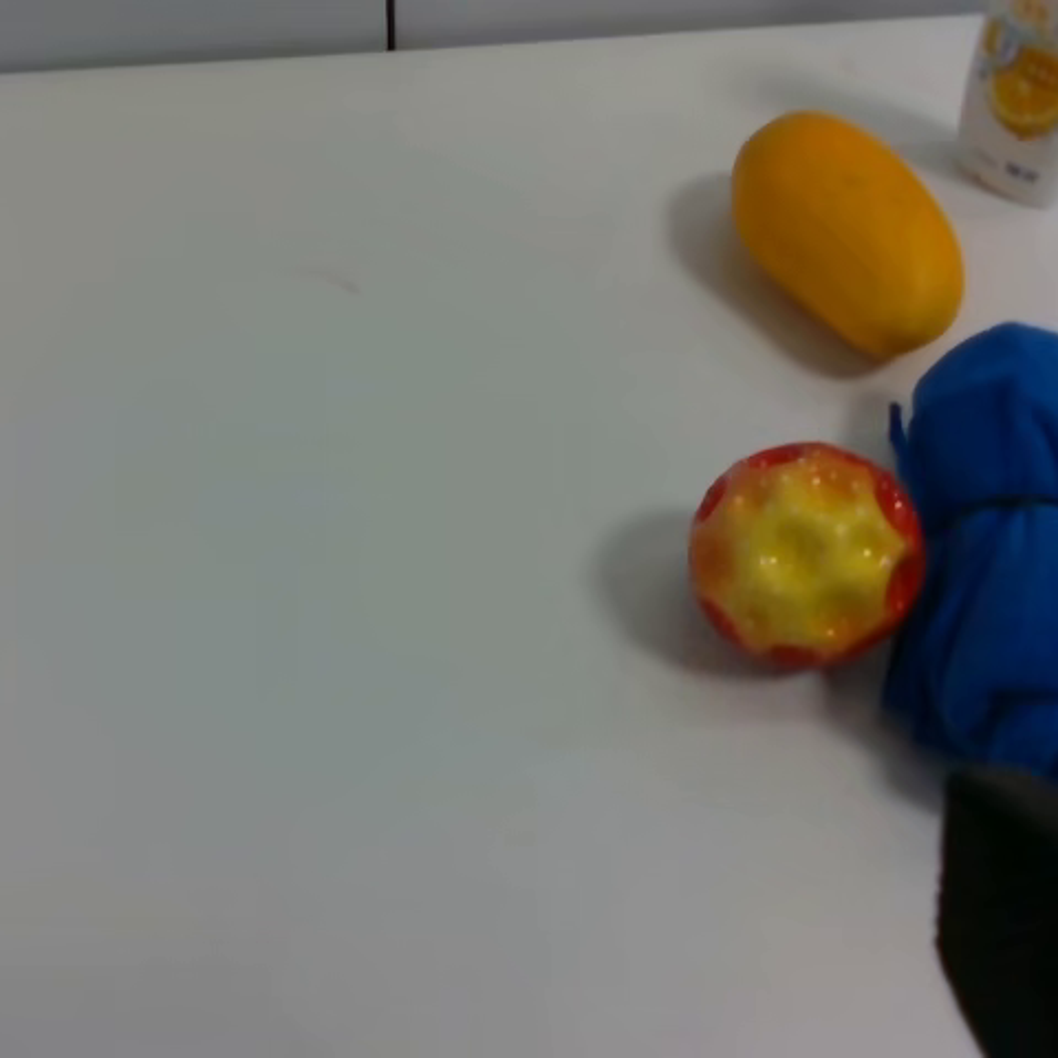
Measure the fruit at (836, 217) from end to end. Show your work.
Real span ~ 10.7 cm
Edge pixels: (754, 136), (946, 327)
Span in pixels = sqrt((946 - 754)**2 + (327 - 136)**2) = 271 px
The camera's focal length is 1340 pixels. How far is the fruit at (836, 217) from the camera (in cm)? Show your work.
Depth = focal length * real span / span in pixels = 1340 * 10.7 / 271 = 52.9 cm
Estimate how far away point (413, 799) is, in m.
0.410
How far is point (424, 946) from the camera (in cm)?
38.1
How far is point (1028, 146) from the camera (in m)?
0.559
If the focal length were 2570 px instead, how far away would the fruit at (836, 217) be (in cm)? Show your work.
Depth = focal length * real span / span in pixels = 2570 * 10.7 / 271 = 101.5 cm
